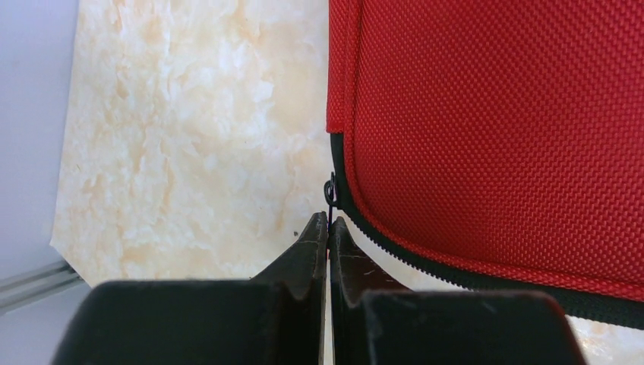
pixel (154,252) distance to camera ... 34.3 centimetres
pixel (151,246) depth estimate ... 34.4 centimetres
pixel (114,157) vs pixel (479,189) farther ... pixel (114,157)
pixel (603,192) compared to pixel (68,171), nearer ... pixel (603,192)
camera-to-pixel (56,188) distance ... 41.5 centimetres
est. distance pixel (154,252) to pixel (479,189) ... 34.0 centimetres
estimated 3D distance, pixel (603,192) to pixel (151,246) ... 37.0 centimetres
